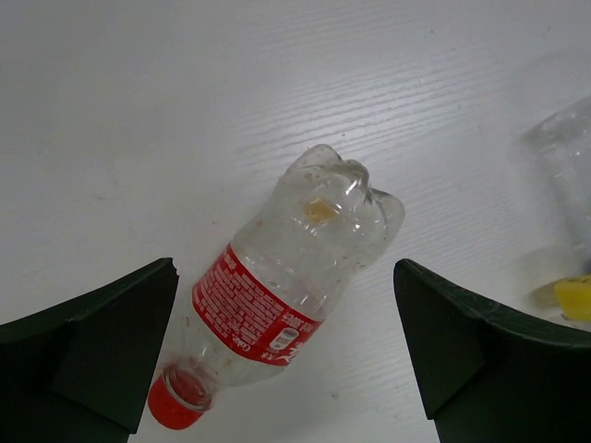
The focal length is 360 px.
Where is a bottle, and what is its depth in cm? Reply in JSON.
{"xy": [325, 225], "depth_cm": 16.0}
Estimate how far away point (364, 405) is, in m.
0.215
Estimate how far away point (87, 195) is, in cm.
19.9
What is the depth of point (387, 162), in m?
0.213
